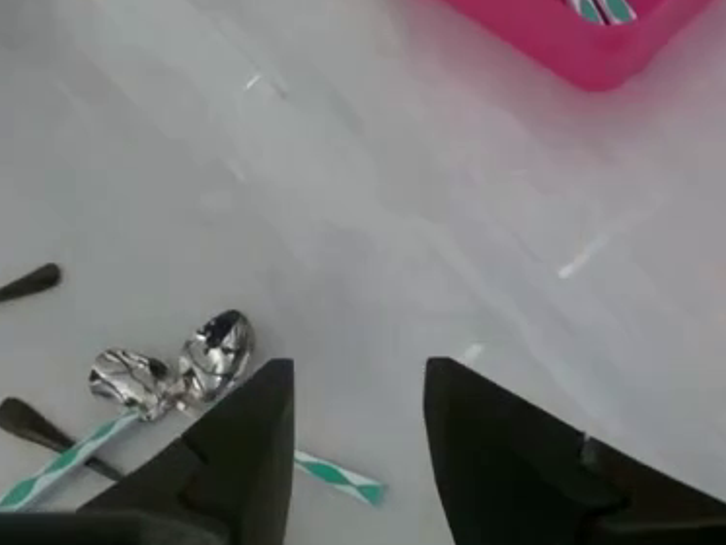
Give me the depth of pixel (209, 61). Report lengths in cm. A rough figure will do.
41

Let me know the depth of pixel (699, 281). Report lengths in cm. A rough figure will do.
30

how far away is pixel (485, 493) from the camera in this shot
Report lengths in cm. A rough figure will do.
8

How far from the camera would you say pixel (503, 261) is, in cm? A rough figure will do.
33

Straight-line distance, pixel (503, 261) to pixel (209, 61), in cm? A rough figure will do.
24

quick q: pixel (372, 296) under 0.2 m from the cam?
no

